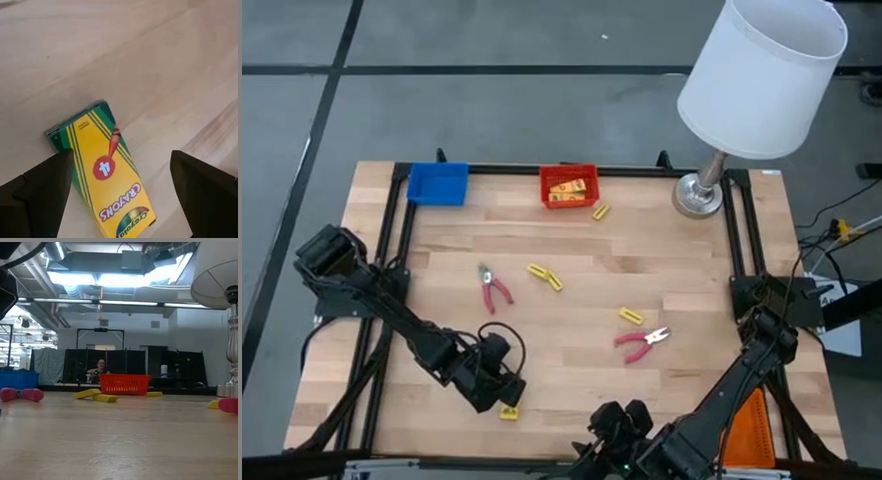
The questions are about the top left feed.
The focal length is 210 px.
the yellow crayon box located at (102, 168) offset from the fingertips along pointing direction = 15 mm
